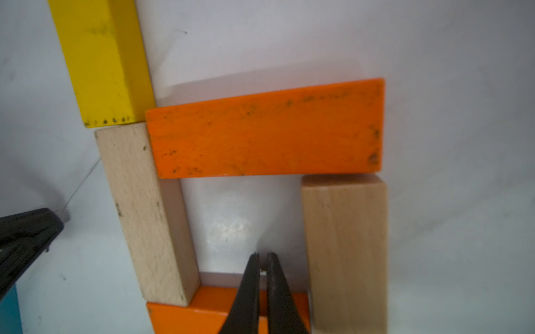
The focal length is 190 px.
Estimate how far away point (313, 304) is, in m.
0.081
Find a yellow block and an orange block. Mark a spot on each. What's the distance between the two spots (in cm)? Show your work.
Yellow block: pixel (97, 26), depth ≈ 7.3 cm
Orange block: pixel (309, 130), depth ≈ 6.7 cm
Offset across the image ≈ 9.1 cm
Depth offset = 7.3 - 6.7 = 0.6 cm
Total distance = √(offset across the image² + depth offset²) = √(9.1² + 0.6²) = 9.1 cm
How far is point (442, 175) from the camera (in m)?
0.073
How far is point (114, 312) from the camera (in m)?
0.136
